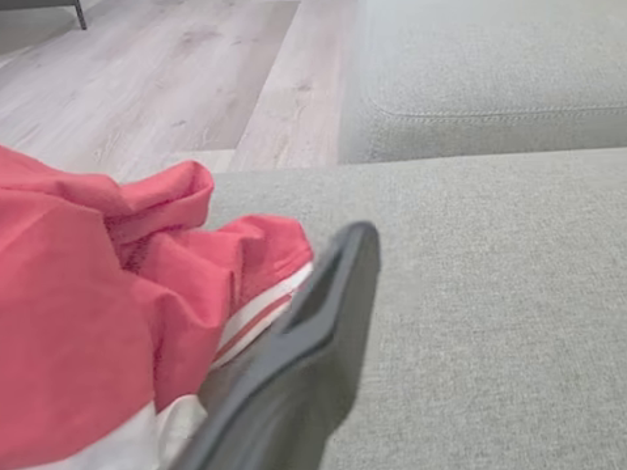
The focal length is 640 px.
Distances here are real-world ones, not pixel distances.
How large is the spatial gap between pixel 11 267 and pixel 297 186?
0.253 meters

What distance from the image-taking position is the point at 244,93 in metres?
1.651

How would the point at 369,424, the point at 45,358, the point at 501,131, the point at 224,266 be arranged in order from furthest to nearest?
the point at 501,131 → the point at 224,266 → the point at 369,424 → the point at 45,358

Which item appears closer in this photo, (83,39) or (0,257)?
(0,257)

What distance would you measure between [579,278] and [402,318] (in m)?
0.094

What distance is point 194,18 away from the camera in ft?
7.466

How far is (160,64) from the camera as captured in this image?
1.887m

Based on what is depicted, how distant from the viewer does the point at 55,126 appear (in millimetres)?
1568

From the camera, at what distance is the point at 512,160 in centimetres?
45.3

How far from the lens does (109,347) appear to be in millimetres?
240

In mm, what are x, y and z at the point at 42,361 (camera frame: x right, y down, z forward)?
(-79, 38, 227)

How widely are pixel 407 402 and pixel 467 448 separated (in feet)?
0.112

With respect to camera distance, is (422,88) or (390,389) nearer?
(390,389)

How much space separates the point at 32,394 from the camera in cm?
22.5

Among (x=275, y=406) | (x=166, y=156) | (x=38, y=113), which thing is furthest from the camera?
(x=38, y=113)

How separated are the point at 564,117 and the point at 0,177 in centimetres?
50.4

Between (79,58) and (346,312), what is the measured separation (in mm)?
2073

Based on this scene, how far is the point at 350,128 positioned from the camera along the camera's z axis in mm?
707

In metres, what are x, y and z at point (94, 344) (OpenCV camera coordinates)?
(-0.067, 0.035, 0.236)

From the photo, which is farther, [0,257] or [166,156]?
[166,156]

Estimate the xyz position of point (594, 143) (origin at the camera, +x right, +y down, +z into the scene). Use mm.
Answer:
(283, -93, 607)

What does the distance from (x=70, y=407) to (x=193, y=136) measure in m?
1.265

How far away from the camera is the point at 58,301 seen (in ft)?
0.763
